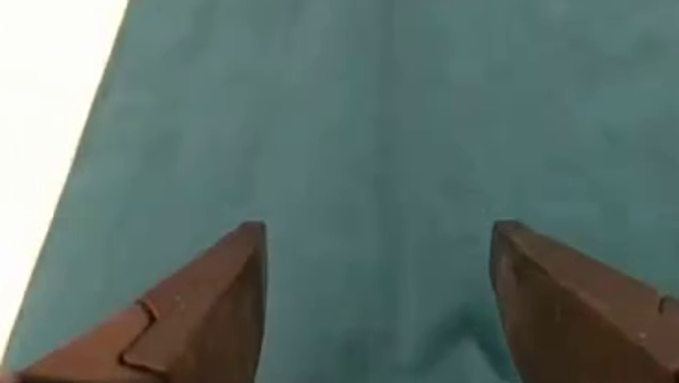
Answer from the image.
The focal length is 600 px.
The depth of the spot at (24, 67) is 20.4 centimeters.
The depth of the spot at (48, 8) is 21.4 centimeters.
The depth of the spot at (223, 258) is 8.6 centimeters.
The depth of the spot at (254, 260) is 8.9 centimeters.
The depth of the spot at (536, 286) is 8.9 centimeters.
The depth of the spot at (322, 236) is 14.2 centimeters.
